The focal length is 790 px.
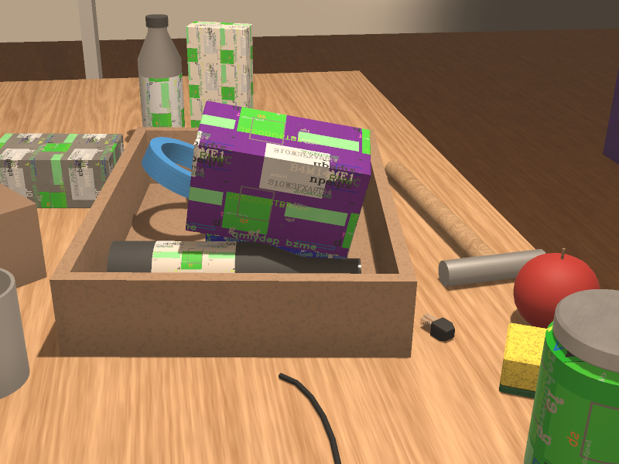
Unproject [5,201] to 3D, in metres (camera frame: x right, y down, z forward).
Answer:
(-0.295, -0.030, 0.765)

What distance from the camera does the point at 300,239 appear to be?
73.2 centimetres

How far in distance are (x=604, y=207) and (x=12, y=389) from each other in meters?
2.461

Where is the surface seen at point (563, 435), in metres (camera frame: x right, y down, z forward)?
(0.160, 0.128, 0.496)

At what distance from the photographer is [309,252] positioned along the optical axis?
2.585ft

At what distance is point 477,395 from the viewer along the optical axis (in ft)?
2.079

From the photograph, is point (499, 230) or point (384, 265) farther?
point (499, 230)

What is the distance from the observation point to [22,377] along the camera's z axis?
0.635m

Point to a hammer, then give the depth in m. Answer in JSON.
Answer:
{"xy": [459, 236], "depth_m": 0.852}

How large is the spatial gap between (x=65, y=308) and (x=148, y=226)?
0.262m

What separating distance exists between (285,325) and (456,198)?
0.414 m

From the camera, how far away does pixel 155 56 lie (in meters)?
1.058

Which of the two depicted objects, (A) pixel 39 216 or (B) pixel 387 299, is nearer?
(B) pixel 387 299

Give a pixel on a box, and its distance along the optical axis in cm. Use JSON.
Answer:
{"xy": [278, 179], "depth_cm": 68.8}

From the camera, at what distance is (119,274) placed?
2.136 feet

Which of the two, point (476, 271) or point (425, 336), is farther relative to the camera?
point (476, 271)

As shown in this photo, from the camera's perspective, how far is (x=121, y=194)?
2.792 ft

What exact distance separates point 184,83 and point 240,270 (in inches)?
33.39

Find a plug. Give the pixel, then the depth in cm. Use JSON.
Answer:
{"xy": [438, 327], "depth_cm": 70.0}

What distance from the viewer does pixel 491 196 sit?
280.2cm
